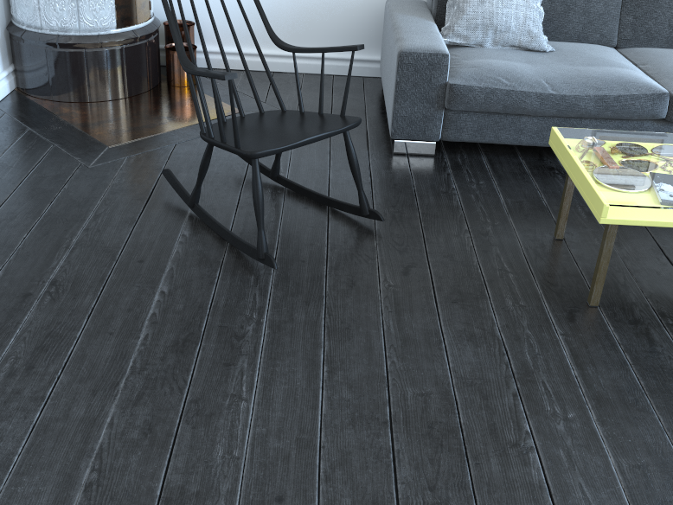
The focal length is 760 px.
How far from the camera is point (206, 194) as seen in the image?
2962 mm

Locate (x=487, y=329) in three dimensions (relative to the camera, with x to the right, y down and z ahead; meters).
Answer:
(0.45, 0.23, 2.30)

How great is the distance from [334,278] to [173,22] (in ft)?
3.36

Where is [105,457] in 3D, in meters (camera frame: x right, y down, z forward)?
(-0.53, 0.47, 1.79)

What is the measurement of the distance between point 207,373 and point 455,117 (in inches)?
69.3

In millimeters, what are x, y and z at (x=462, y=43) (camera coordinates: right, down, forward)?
(600, -994, 3568)

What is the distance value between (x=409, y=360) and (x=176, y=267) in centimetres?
84

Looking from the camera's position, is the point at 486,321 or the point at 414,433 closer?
the point at 414,433

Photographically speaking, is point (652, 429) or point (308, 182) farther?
point (308, 182)

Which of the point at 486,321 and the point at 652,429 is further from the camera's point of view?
the point at 486,321

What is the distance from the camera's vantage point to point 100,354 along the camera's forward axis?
2.11m

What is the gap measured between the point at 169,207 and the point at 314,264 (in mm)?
656

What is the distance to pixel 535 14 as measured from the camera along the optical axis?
353cm

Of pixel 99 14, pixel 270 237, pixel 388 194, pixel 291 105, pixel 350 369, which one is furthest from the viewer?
pixel 291 105

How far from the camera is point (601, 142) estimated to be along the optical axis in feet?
38.2

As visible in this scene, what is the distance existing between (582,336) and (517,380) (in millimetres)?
318

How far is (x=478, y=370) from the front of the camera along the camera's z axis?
2.14 meters

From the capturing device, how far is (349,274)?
8.27 feet

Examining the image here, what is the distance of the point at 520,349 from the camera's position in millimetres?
2228

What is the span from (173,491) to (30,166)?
185 cm

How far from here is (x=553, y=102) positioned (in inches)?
127

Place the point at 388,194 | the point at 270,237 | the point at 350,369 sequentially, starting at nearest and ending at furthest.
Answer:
the point at 350,369
the point at 270,237
the point at 388,194

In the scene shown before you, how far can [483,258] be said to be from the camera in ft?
8.72
